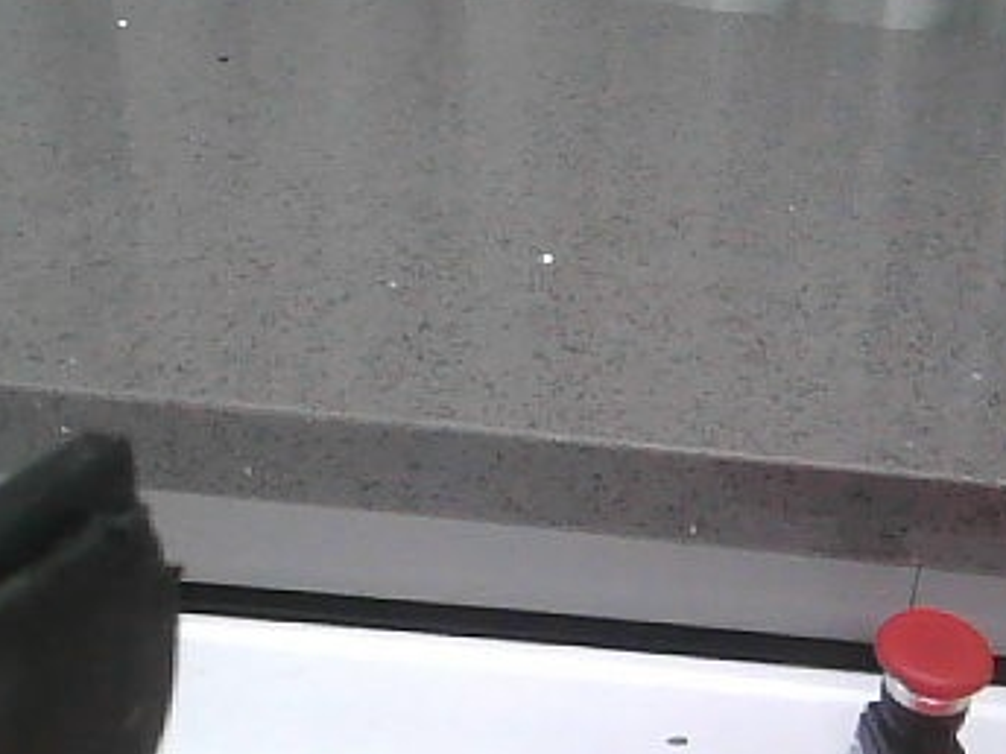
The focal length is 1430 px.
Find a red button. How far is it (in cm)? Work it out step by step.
Position in the image: (928, 650)
Edge pixels: (894, 613), (973, 692)
Span in the image = √((973 - 894)² + (692 - 613)²) = 112 px
Actual span ≈ 3.6 cm
Depth = focal length × actual span / span in the image = 1430 × 3.6 / 112 = 46.0 cm
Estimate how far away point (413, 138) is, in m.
0.787
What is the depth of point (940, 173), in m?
0.812
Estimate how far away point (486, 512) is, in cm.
54.4
